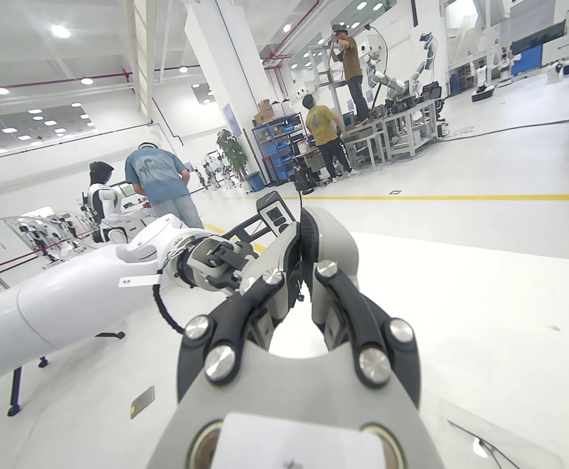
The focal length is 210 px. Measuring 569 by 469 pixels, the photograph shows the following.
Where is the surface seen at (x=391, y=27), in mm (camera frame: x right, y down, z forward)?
(2708, -5255, 4558)

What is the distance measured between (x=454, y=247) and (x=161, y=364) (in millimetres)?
1911

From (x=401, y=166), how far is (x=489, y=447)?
3821 mm

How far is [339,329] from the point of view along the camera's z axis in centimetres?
7.9

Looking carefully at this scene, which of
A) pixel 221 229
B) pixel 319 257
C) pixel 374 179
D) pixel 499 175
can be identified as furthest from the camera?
pixel 221 229

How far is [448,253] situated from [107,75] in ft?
28.249

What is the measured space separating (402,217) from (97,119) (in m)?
8.276

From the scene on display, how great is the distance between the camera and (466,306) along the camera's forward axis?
14.33 inches

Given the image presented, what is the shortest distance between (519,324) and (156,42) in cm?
729.2

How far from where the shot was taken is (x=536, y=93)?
341.4 cm

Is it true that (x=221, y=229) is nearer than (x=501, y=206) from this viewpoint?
No

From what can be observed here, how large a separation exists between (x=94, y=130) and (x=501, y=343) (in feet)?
28.425

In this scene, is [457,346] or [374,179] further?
[374,179]

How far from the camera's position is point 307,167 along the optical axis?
396.6cm

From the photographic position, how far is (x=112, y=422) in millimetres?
1330

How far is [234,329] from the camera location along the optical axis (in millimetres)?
72

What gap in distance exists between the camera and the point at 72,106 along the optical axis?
5.700 m

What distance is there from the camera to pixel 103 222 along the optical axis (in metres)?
2.417

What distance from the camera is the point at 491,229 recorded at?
1.386 metres

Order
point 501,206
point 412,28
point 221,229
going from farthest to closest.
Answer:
point 412,28 → point 221,229 → point 501,206

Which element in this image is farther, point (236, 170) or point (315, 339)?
point (236, 170)

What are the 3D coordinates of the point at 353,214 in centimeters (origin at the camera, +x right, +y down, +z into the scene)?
(86.3, -25.8, 245.5)

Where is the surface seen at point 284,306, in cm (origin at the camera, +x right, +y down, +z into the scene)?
(0.1, 3.2, 9.3)
